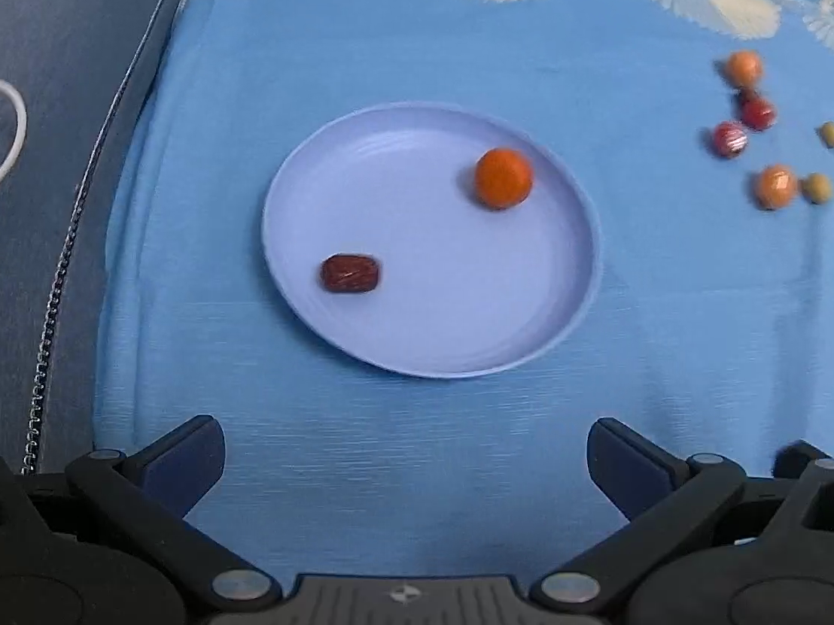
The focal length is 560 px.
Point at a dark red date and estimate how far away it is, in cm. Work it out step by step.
Location: (344, 274)
Endpoints: (321, 273), (379, 273)
Span in pixels = 379 - 321 = 58 px
Actual span ≈ 3.2 cm
Depth = focal length · actual span / span in pixels = 560 · 3.2 / 58 = 30.9 cm
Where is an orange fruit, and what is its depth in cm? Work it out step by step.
Location: (503, 172)
Endpoints: (503, 147), (503, 209)
Span in pixels = 209 - 147 = 62 px
Actual span ≈ 4.0 cm
Depth = focal length · actual span / span in pixels = 560 · 4.0 / 62 = 36.1 cm
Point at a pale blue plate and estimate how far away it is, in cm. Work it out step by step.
Location: (478, 288)
Endpoints: (270, 186), (593, 297)
Span in pixels = √((593 - 270)² + (297 - 186)²) = 342 px
Actual span ≈ 19.8 cm
Depth = focal length · actual span / span in pixels = 560 · 19.8 / 342 = 32.4 cm
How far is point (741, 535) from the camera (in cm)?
8.0
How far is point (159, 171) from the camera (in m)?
0.34
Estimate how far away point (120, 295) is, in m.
0.29
